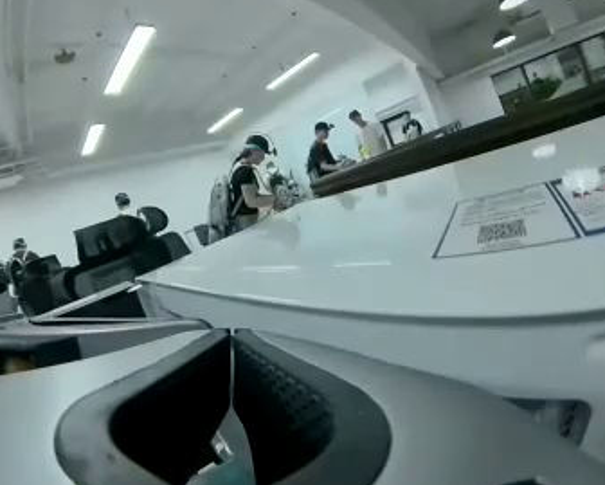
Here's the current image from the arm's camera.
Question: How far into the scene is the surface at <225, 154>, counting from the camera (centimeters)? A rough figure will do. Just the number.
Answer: 463

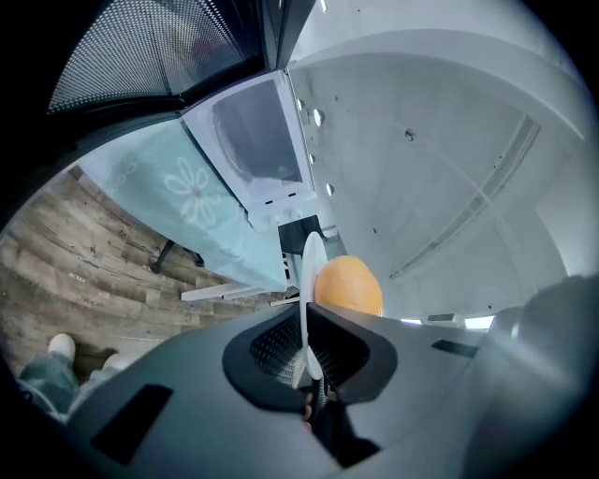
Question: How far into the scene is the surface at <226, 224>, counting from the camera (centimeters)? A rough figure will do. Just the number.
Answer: 34

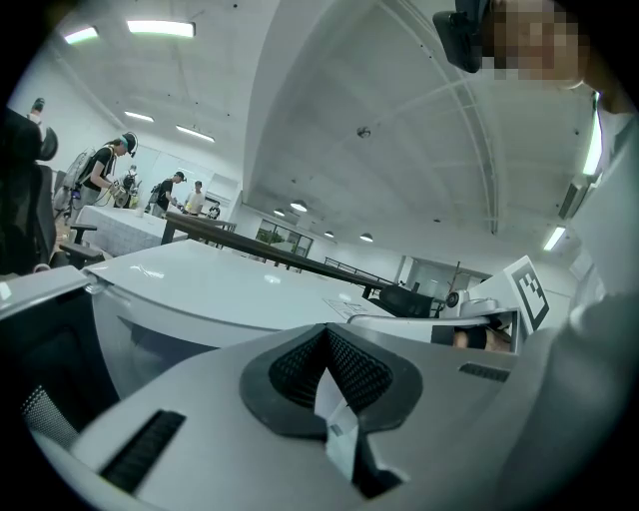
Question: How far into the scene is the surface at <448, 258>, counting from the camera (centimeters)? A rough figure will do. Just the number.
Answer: 358

